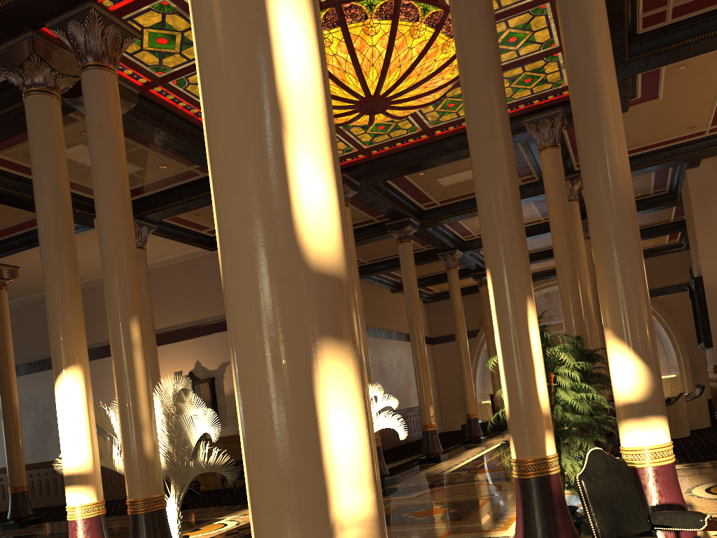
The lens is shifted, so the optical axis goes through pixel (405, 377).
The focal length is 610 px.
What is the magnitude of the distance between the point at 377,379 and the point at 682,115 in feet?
41.5

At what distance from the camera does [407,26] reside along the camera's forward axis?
23.8ft

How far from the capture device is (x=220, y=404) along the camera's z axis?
15.8 meters

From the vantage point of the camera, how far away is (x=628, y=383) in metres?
4.41

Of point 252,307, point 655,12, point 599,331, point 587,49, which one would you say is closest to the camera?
point 252,307

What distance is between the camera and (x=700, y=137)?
12.9m

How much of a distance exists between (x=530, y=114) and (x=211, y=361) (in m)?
9.88

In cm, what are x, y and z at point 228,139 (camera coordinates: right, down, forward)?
(-45, -59, 152)

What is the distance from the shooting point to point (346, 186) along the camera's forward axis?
37.3 ft

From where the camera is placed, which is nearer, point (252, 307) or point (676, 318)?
point (252, 307)

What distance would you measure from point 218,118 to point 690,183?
48.6ft

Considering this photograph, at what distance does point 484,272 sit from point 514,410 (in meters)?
18.0

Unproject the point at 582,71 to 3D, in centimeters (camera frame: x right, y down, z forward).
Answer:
(127, -227, 451)

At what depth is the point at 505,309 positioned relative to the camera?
472 cm

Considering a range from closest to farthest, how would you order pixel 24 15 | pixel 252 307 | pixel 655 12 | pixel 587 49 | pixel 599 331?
pixel 252 307
pixel 587 49
pixel 24 15
pixel 655 12
pixel 599 331

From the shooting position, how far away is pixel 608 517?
2.98 meters

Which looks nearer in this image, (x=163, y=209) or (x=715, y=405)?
(x=163, y=209)

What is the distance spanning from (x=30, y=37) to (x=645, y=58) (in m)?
7.80

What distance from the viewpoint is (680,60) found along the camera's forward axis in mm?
8958

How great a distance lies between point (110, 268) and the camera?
6.14 metres

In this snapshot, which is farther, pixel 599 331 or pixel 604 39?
pixel 599 331

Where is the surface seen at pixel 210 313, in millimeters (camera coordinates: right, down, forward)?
(-5149, -1673, 15916)

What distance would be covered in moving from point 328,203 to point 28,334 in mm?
20104
